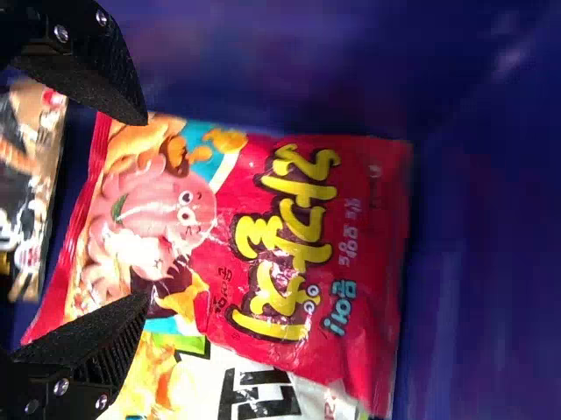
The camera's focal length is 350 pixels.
Input: Distance of point 331,163 relative to the flat red plastic snack bag at 197,241 in cm? Round it. Format: JSON
Output: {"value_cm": 10}
Input: How much is the distance from point 334,383 to point 473,387 in cm? Round it. Format: JSON
Output: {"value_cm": 8}
Input: What depth would a depth sensor at the camera report for the flat red plastic snack bag at 197,241 in cm? Round it. Format: JSON
Output: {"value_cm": 21}
Input: What's the camera's distance to point 348,139 in cm? Round it. Format: JSON
Output: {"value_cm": 24}
Input: Is the camera more than 30 centimetres away from point 331,163? Format: JSON
Output: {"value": false}
Input: How far does point 115,263 lie from the point of view of this shot in cm? Round it. Format: JSON
Output: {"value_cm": 21}
Input: What's the depth to point 334,383 in cm? Round it. Format: JSON
Output: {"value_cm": 21}
